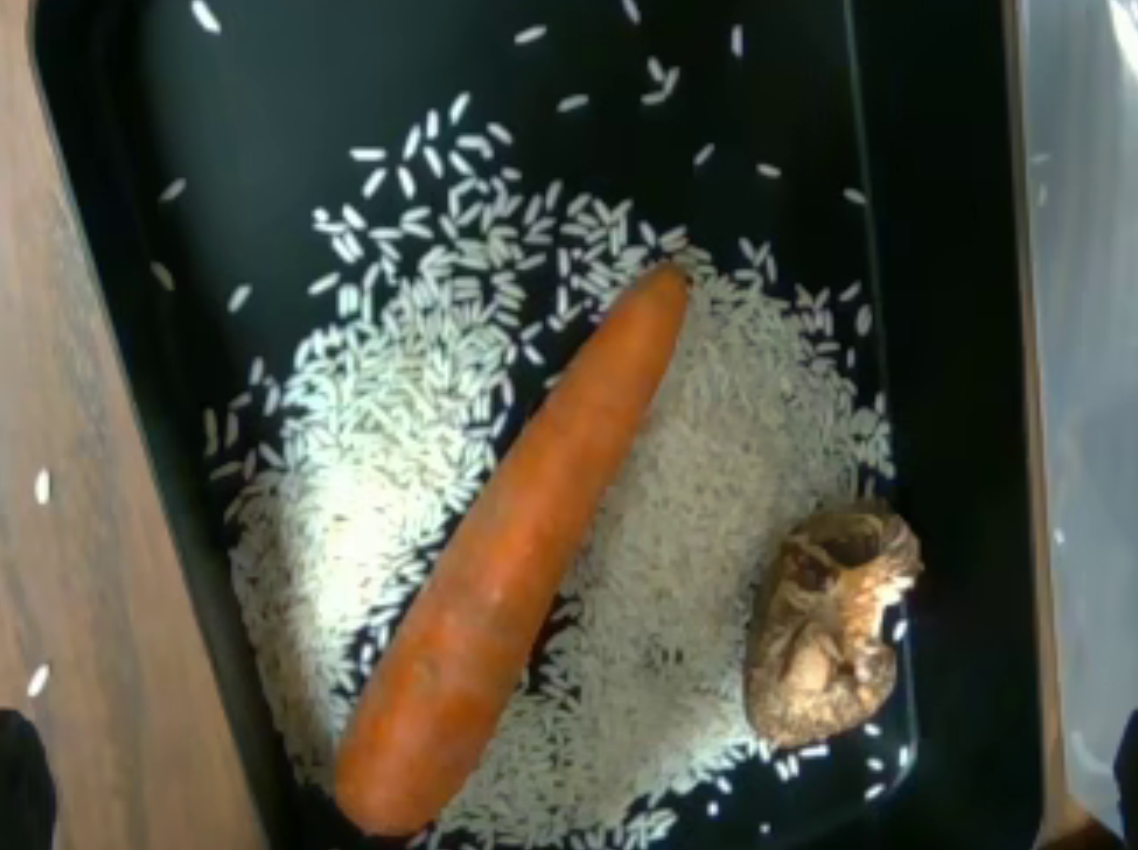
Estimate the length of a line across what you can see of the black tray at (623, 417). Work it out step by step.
Physical size ≈ 19.1 cm
Endpoints: (156, 465), (1024, 377)
Apparent size = √((1024 − 156)² + (465 − 377)²) = 872 px
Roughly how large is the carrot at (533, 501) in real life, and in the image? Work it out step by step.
Physical size ≈ 13.0 cm
Endpoints: (368, 832), (647, 275)
Apparent size = √((647 − 368)² + (832 − 275)²) = 623 px
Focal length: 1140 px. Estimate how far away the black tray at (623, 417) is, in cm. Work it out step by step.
Distance = focal length × physical size ÷ apparent size = 1140 × 19.1 ÷ 872 = 25.0 cm
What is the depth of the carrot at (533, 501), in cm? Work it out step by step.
Distance = focal length × physical size ÷ apparent size = 1140 × 13.0 ÷ 623 = 23.8 cm
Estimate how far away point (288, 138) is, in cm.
22.2
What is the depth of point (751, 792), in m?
0.303
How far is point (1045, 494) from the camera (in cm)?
32.7
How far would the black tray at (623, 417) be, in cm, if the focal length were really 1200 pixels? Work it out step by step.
Distance = focal length × physical size ÷ apparent size = 1200 × 19.1 ÷ 872 = 26.3 cm
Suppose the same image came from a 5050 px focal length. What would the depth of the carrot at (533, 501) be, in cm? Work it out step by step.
Distance = focal length × physical size ÷ apparent size = 5050 × 13.0 ÷ 623 = 105.4 cm
